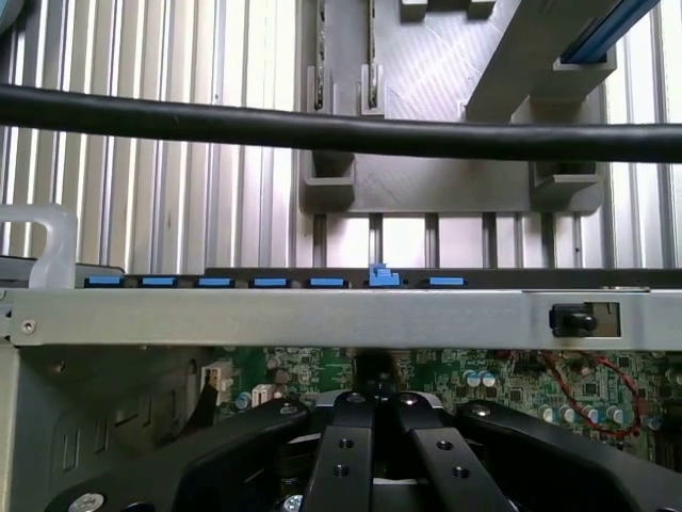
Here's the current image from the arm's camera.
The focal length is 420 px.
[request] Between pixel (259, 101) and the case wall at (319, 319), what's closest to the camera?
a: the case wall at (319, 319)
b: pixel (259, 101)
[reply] a
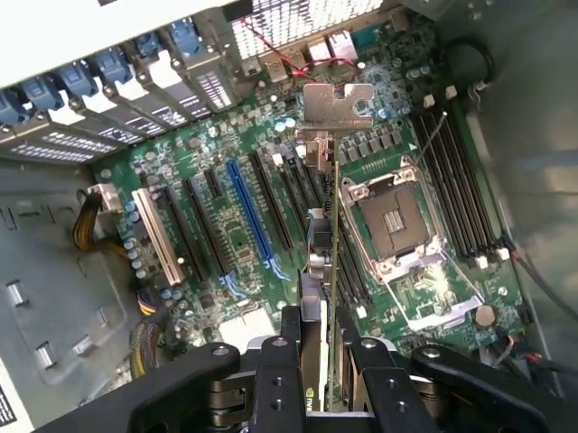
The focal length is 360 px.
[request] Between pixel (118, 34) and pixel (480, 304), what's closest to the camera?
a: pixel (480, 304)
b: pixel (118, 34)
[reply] b
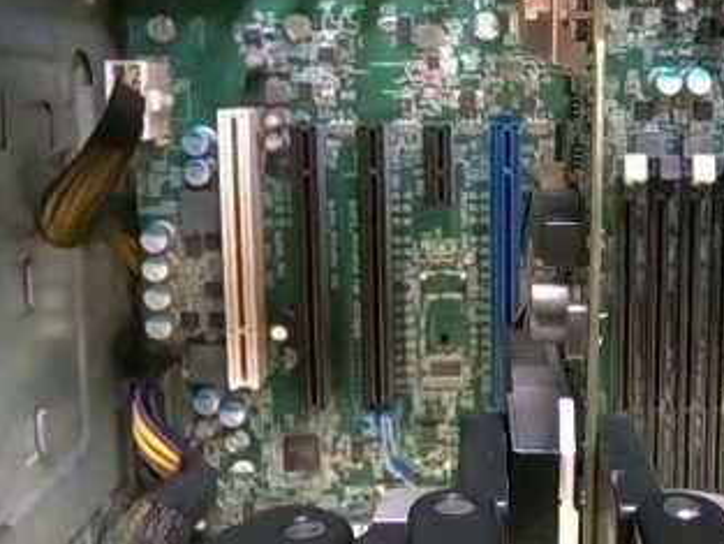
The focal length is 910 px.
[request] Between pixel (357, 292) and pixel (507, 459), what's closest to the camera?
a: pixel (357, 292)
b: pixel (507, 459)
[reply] b
